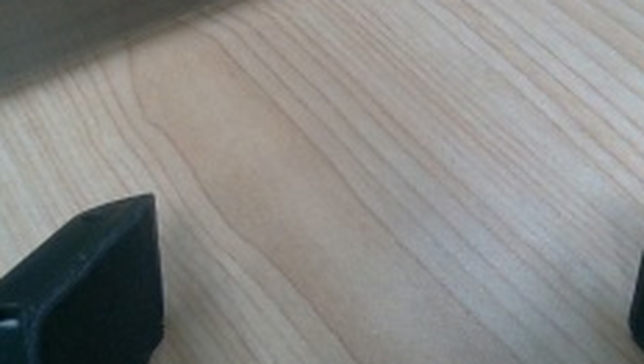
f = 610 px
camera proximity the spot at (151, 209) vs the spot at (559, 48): spot at (151, 209)
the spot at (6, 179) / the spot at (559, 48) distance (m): 0.115
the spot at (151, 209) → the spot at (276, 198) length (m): 0.030
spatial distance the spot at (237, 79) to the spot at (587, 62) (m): 0.074
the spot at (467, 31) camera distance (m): 0.132
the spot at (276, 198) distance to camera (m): 0.112
